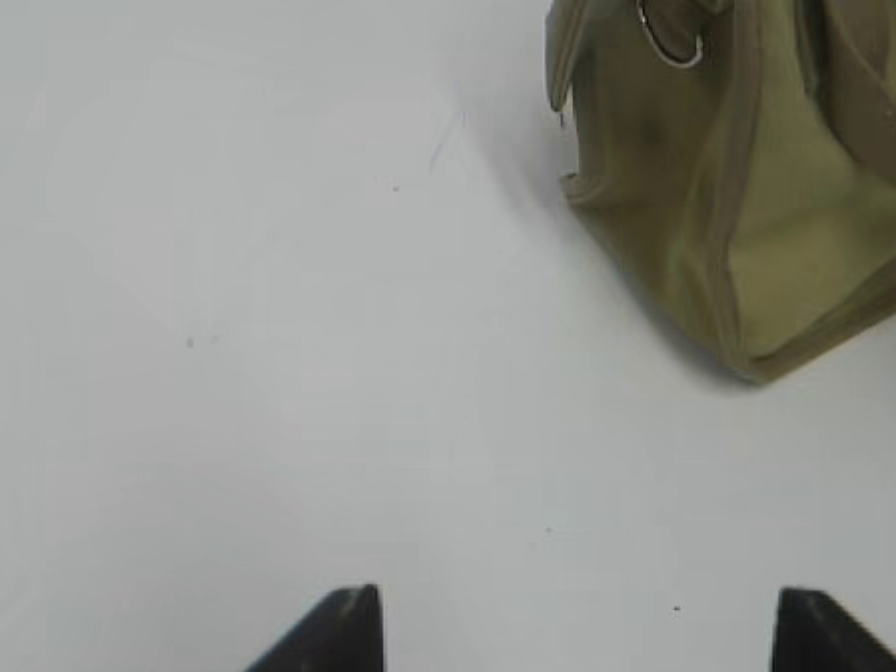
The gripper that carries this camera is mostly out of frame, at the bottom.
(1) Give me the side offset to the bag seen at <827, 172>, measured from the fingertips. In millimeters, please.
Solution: right 96 mm
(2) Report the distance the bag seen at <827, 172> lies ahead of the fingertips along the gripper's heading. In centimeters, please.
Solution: 27.0 cm
